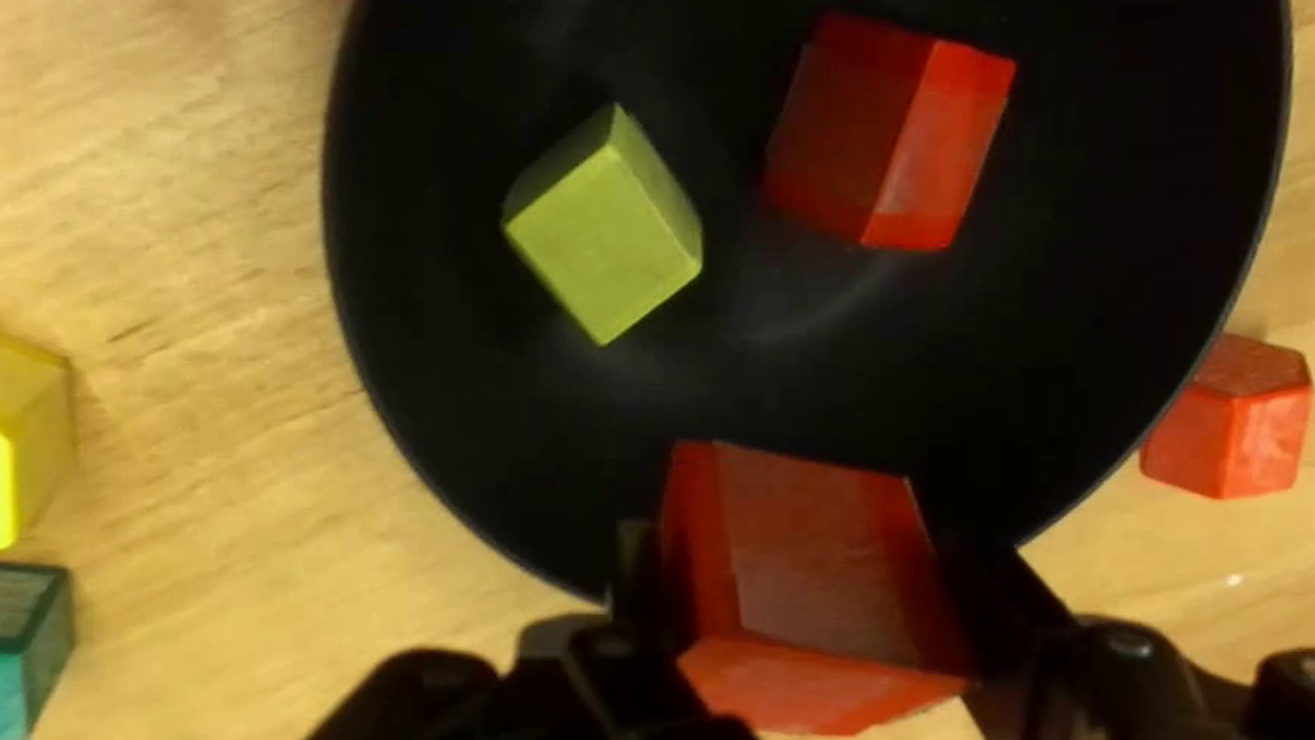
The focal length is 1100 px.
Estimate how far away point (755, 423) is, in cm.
26.8
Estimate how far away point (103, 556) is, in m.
0.276
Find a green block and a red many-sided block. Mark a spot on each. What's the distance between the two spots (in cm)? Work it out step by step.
Green block: pixel (598, 213), depth ≈ 21.8 cm
Red many-sided block: pixel (897, 93), depth ≈ 20.9 cm
Gap in the image plane ≈ 6.1 cm
Depth gap = 21.8 - 20.9 = 0.9 cm
Total distance = √(gap in the image plane² + depth gap²) = √(6.1² + 0.9²) = 6.2 cm
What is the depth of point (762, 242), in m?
0.258
